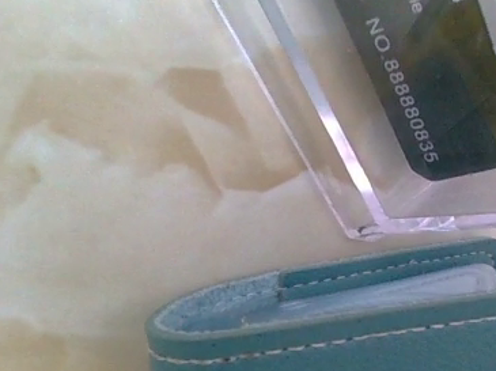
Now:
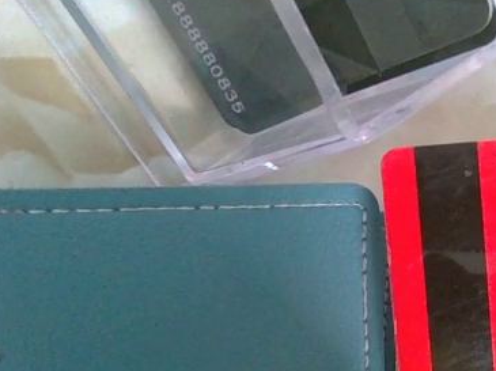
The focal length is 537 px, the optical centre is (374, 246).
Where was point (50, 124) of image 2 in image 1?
[209, 138]
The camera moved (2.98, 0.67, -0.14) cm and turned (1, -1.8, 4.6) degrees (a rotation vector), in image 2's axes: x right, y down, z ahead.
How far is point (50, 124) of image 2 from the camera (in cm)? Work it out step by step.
Match in image 1: (209, 138)
Lens distortion: small
Without the rotation = (209, 138) rotated by (-1, 1.8, -4.6) degrees = (220, 161)
Disparity in x = 220 − 50 = 170 px
Pixels from centre = 220 − 374 = -154 px
Depth = (focal length × move right − pixels from centre × move ahead) ÷ disparity = (537 × 2.98 − (-154) × (-0.14)) ÷ 170 = (1600.26 − 21.56) ÷ 170 = 1578.7 ÷ 170 = 9.3 cm
